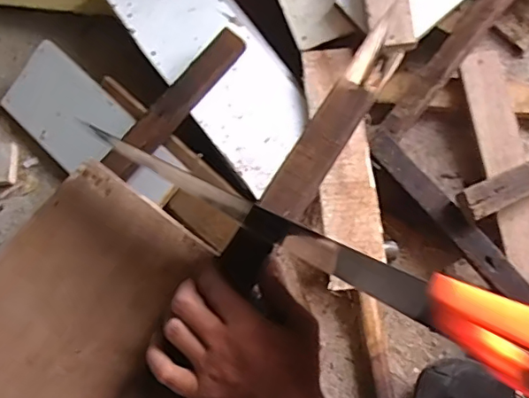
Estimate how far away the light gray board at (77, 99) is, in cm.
67.9
